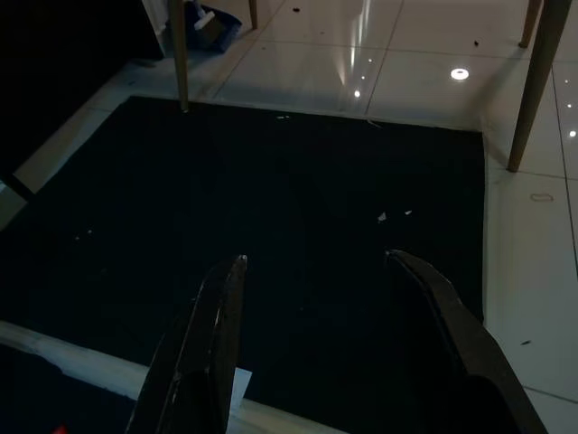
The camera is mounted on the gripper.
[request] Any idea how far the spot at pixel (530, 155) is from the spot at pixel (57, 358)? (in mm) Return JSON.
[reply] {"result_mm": 1301}
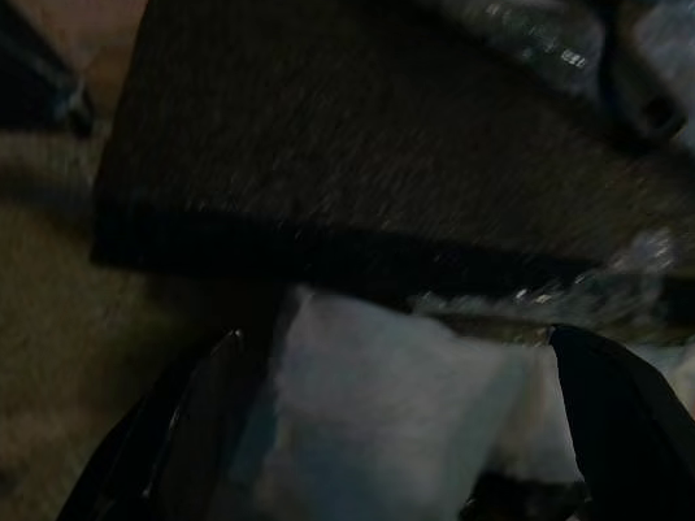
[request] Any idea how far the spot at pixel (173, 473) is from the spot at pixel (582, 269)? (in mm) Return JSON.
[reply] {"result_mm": 93}
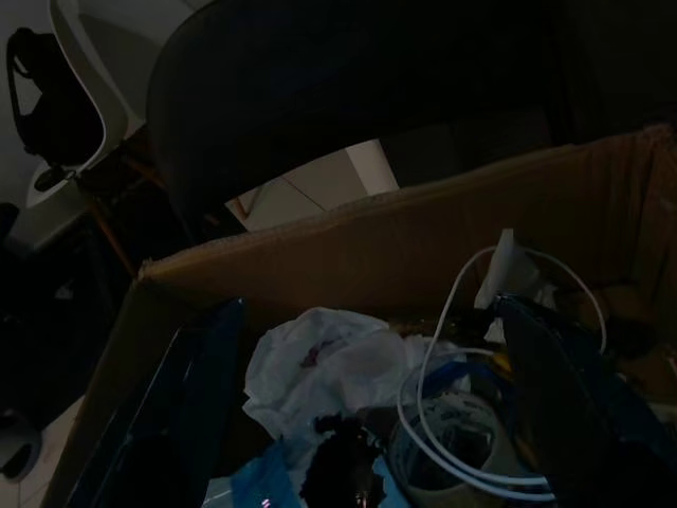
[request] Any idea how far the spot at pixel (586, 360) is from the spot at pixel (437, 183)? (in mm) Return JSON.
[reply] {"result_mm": 252}
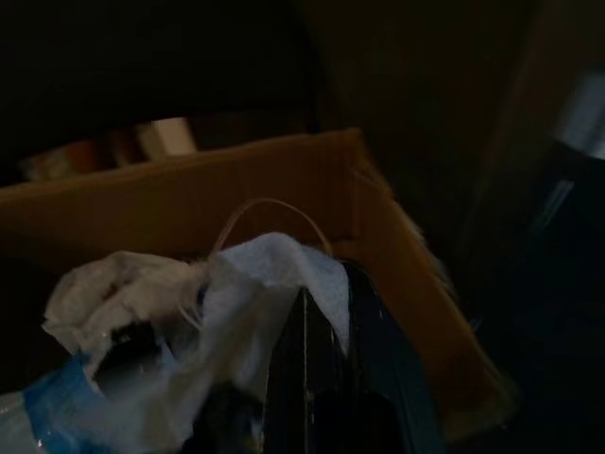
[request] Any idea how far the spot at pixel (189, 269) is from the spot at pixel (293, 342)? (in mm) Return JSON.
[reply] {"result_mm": 340}
